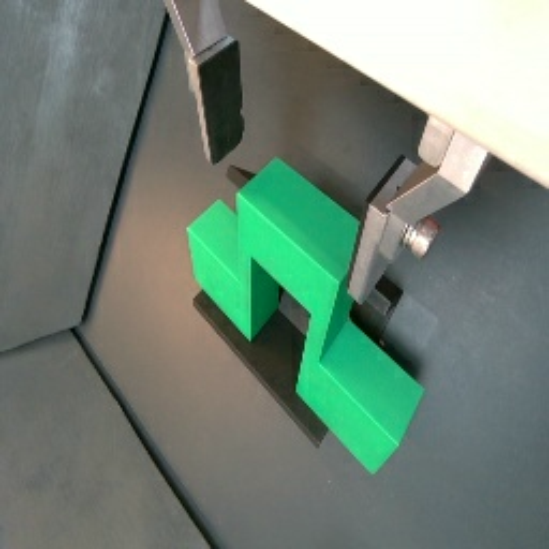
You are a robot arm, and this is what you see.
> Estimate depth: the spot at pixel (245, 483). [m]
Estimated at 0.282 m.
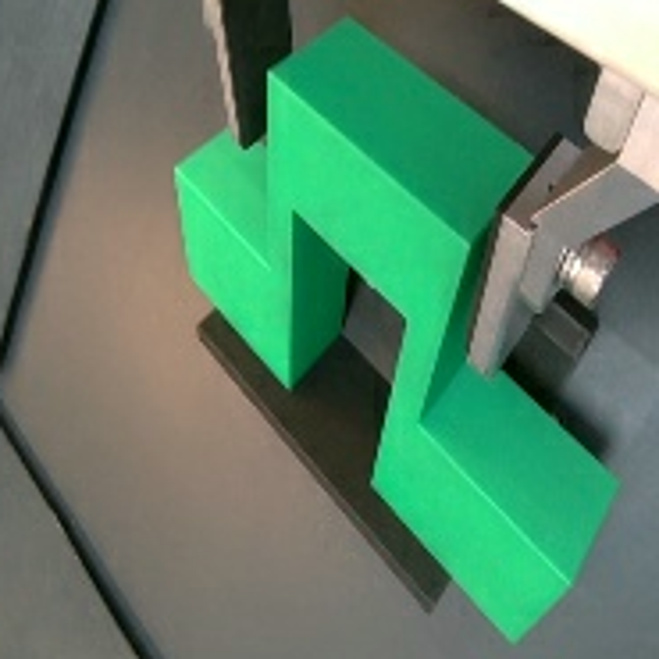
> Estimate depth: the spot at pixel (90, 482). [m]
Estimated at 0.315 m.
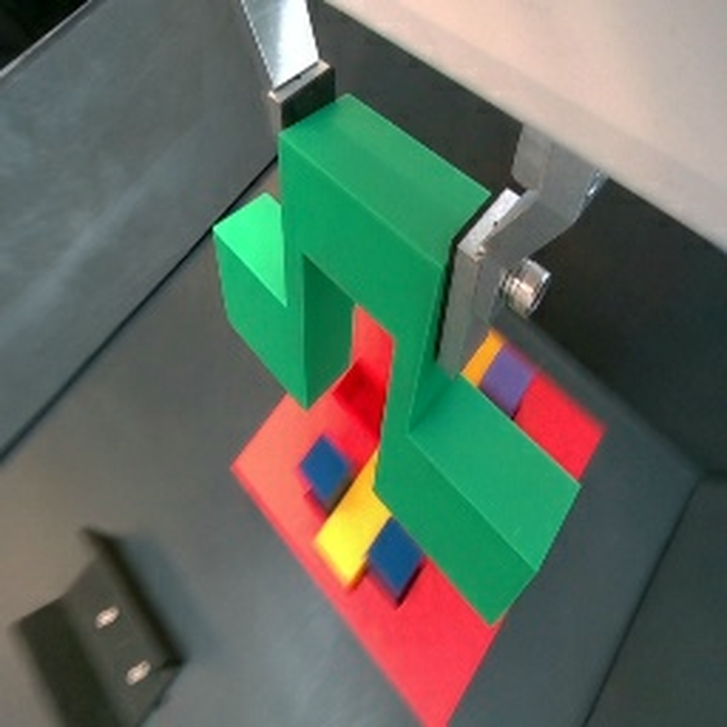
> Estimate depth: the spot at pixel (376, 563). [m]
Estimated at 0.305 m.
